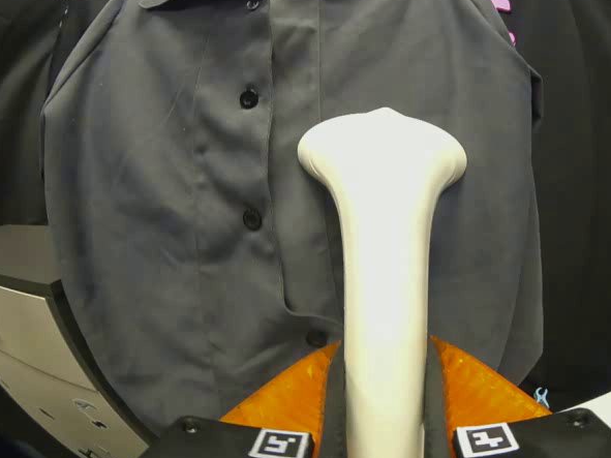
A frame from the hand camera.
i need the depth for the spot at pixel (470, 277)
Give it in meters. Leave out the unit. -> 0.220
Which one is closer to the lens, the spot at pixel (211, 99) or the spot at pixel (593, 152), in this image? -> spot at pixel (211, 99)
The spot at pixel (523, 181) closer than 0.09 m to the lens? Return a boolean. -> False
